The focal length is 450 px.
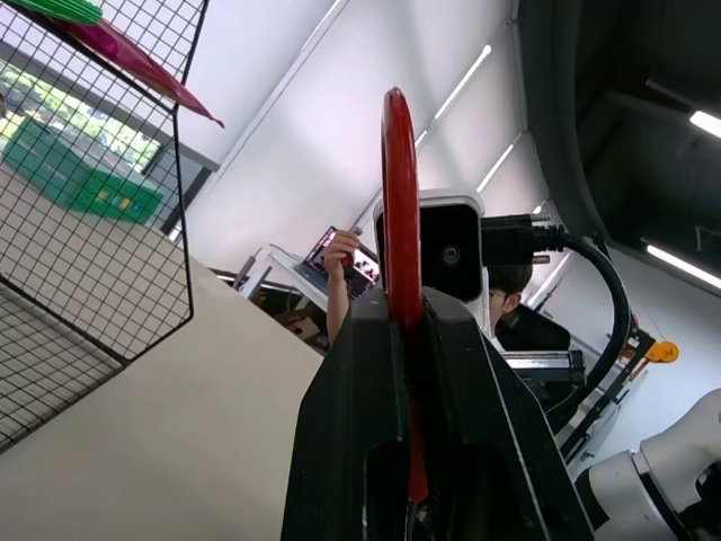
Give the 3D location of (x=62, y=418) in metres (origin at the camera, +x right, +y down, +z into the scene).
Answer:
(-0.191, 0.096, 0.284)

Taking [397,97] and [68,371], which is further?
[68,371]

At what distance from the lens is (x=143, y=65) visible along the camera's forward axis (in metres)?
0.249

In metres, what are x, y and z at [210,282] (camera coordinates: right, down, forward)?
(-0.245, 0.021, 0.732)

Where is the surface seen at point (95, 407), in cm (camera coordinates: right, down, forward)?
(-18.6, 9.8, 31.1)

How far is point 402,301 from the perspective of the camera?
0.077 meters

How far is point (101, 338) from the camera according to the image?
0.390m

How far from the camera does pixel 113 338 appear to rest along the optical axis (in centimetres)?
40.0

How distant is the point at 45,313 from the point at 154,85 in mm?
233

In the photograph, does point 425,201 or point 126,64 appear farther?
point 126,64

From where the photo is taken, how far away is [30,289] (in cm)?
38.9

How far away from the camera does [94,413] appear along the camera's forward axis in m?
0.304

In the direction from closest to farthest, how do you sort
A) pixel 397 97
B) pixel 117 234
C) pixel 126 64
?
pixel 397 97 < pixel 126 64 < pixel 117 234

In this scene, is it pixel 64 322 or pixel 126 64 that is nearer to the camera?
pixel 126 64

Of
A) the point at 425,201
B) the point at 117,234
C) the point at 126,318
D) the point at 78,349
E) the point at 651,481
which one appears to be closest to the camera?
the point at 425,201

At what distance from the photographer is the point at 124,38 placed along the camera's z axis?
0.786 ft

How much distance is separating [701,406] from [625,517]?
9.3 centimetres

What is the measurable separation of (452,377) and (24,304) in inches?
16.64

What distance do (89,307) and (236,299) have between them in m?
0.334

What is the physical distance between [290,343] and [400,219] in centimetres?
67.4

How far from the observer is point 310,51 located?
1554 millimetres

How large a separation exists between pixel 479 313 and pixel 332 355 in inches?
5.02

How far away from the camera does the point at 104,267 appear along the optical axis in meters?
0.511
